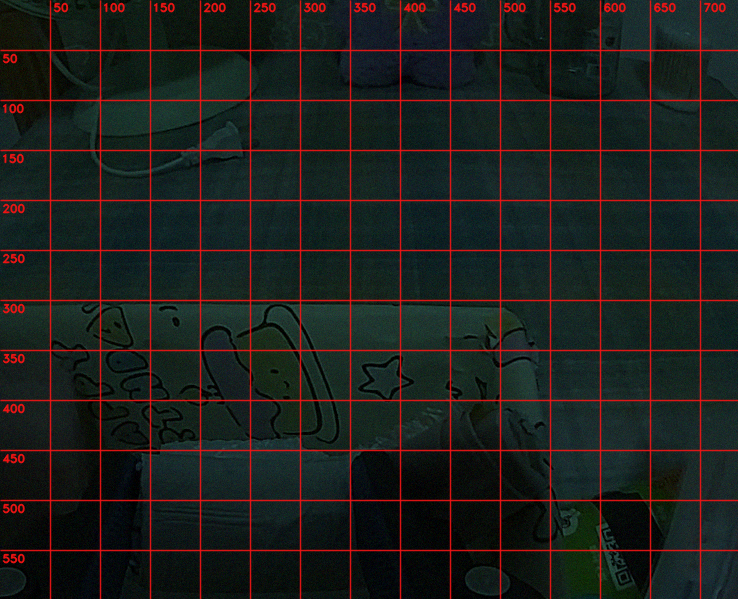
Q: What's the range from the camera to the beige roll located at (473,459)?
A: 11.2 cm
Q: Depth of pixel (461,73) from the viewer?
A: 49.9 cm
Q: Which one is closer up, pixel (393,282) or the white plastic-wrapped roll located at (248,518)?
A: the white plastic-wrapped roll located at (248,518)
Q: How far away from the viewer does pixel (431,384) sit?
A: 15.3 cm
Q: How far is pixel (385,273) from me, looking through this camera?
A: 31.7 cm
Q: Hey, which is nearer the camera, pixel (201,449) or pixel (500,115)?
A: pixel (201,449)
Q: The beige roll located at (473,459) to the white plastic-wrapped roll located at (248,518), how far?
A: 4.5 cm
